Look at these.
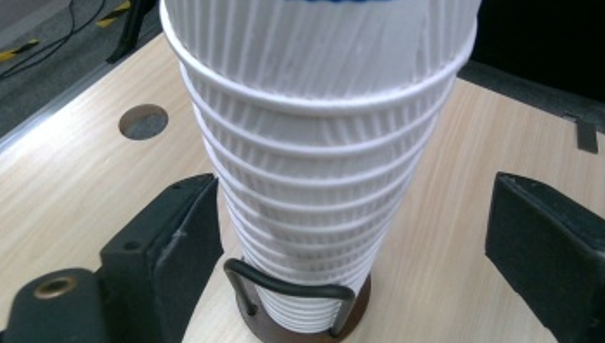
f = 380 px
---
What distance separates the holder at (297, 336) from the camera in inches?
Looks like 10.9 in.

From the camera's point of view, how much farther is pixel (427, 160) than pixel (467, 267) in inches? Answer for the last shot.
It's 2.5 in farther away.

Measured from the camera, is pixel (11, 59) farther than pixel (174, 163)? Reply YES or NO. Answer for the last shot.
YES

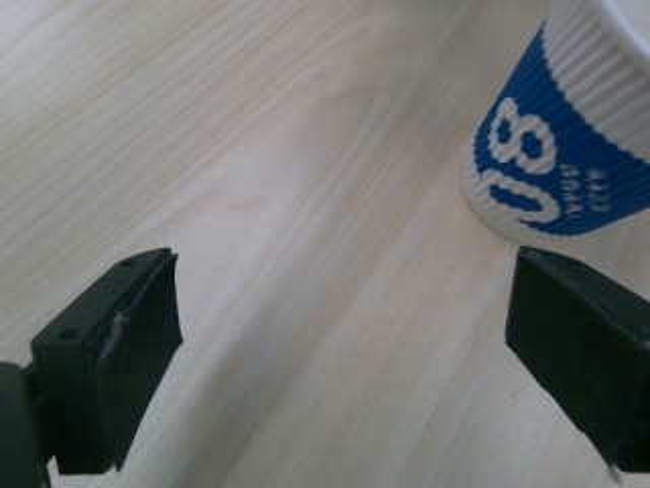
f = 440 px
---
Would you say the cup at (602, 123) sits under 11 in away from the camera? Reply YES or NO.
YES

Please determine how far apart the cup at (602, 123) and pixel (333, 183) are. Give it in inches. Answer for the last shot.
Somewhere around 3.6 in.

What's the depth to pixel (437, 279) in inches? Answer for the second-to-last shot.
Depth: 12.4 in.

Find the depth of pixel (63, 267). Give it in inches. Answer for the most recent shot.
Around 5.8 in.

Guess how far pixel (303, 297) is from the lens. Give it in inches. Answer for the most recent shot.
Estimated at 6.3 in.

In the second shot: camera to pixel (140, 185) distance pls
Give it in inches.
Looks like 6.4 in.

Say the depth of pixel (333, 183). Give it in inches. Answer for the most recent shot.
7.1 in from the camera.

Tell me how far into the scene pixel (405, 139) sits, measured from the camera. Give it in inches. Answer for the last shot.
7.7 in from the camera.

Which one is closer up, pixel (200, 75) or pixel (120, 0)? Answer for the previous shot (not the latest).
Pixel (200, 75), I think.

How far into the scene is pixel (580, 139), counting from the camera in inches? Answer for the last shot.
Close to 5.0 in.

